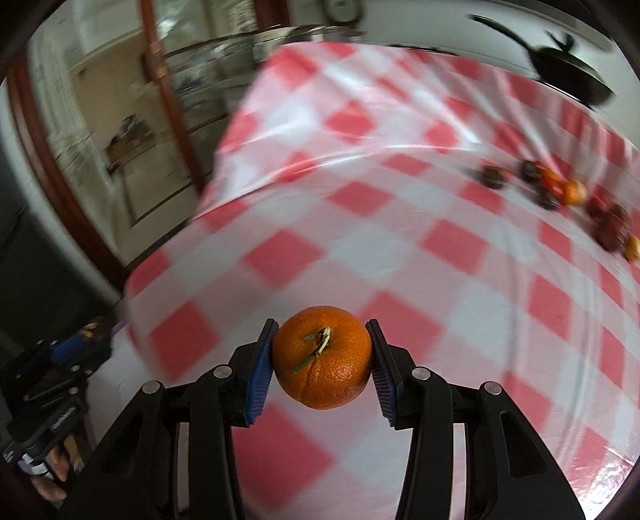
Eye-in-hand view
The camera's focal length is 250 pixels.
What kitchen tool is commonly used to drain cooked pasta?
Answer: A colander
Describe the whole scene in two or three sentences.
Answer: A black two-jawed gripper holds an orange citrus fruit above a table with a shiny red-and-white checked cloth. Small red, yellow and dark round items lie toward the right side of the table. A black pan is at the top right, and wood-framed glass is at the left.
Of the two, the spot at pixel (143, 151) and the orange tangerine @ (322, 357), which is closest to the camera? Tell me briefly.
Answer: The closer one is the orange tangerine @ (322, 357).
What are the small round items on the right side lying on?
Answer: A red-and-white checked tablecloth
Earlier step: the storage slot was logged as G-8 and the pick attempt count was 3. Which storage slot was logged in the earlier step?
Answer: G-8
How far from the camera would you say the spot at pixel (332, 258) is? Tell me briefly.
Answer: Depth: 20 centimeters.
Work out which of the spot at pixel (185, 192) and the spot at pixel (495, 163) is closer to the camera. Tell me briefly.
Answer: Looks like the spot at pixel (495, 163).
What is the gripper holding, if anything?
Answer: An orange citrus fruit
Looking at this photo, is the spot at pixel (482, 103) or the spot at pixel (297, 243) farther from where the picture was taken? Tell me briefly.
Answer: the spot at pixel (482, 103)
